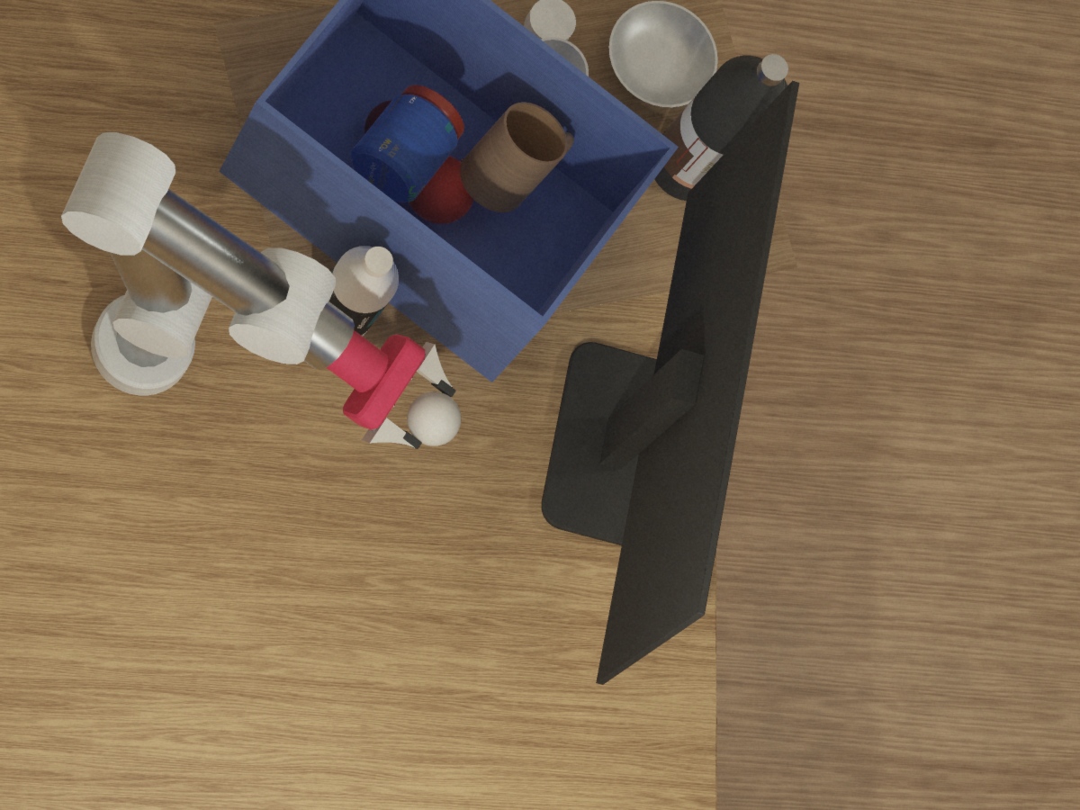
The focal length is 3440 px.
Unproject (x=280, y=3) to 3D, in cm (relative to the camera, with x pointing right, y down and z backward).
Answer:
(-29.1, -45.1, -385.6)

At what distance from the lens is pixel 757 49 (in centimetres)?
474.8

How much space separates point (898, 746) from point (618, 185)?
1054 mm

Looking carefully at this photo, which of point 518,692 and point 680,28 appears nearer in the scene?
point 518,692

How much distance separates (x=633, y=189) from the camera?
12.525 ft

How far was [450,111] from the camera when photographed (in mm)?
3716

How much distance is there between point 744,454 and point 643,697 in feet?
2.899

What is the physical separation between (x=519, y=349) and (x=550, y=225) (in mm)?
234

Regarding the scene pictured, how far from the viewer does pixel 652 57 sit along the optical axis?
3.955 metres

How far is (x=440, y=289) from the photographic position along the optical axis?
144.92 inches

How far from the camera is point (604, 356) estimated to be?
383.3 cm

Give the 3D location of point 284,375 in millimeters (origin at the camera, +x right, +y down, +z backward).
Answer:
(-278, -32, -3739)

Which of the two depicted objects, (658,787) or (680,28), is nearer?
(658,787)

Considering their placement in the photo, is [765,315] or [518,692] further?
[765,315]

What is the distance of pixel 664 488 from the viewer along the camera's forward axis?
3591 mm

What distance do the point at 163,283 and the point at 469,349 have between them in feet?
1.452

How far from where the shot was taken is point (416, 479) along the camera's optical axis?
12.294 ft

